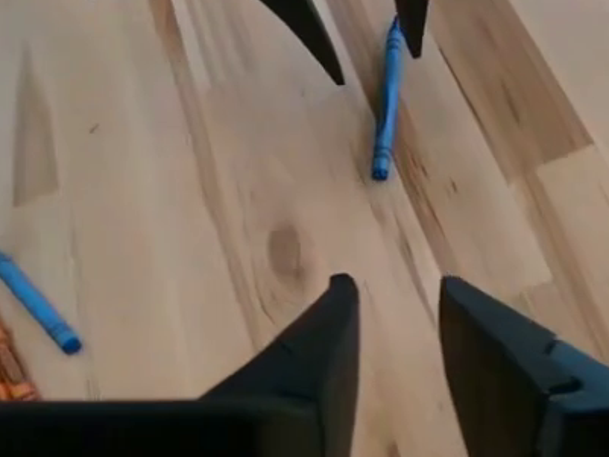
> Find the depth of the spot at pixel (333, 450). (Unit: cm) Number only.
6.9
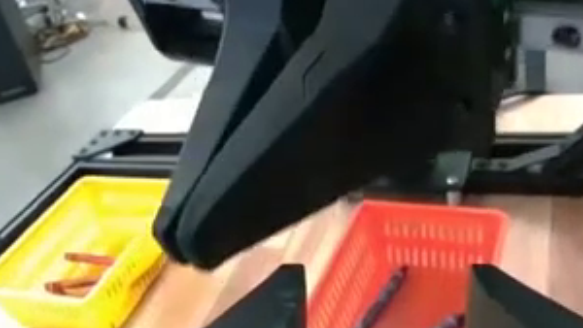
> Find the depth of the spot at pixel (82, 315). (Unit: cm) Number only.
47.6
